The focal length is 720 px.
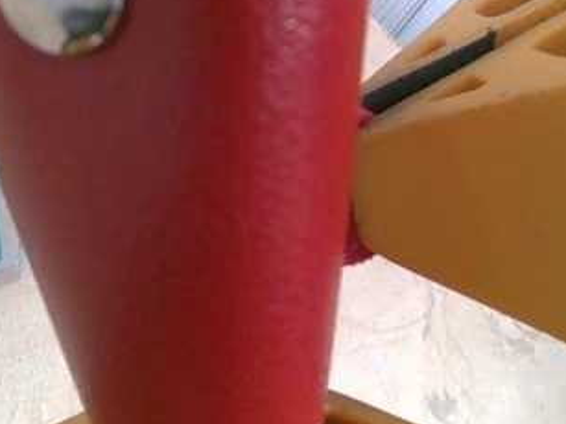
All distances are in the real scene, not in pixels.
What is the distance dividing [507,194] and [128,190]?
49mm

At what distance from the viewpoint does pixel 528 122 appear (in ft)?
0.23

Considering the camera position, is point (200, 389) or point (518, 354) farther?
point (518, 354)

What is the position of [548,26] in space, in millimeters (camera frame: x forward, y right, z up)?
(83, 30, 21)

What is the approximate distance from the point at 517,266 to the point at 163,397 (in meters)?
0.05

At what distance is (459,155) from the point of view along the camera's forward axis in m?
0.08

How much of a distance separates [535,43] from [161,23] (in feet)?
0.20

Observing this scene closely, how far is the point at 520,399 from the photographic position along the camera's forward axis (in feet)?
1.48

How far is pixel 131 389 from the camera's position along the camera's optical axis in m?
0.04

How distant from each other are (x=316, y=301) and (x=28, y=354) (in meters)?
0.28

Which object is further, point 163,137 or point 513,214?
point 513,214

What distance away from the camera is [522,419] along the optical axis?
44.1 centimetres

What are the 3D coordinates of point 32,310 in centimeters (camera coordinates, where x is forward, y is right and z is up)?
(30.2, -10.7, -4.2)

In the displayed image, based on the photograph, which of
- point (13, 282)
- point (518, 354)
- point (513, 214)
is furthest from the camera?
point (518, 354)

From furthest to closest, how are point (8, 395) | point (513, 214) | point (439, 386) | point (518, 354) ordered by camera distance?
point (518, 354) > point (439, 386) > point (8, 395) > point (513, 214)

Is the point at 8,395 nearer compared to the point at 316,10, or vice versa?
the point at 316,10

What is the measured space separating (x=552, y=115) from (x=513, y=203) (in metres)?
0.01

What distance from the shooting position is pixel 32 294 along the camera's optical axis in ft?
1.01

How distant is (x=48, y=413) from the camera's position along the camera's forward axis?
0.28 metres

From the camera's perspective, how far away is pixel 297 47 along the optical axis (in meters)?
0.03

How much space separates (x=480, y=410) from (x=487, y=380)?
0.95 inches

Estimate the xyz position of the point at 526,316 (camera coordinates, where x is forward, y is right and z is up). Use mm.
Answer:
(79, 25, -11)

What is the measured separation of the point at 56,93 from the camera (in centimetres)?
3.6
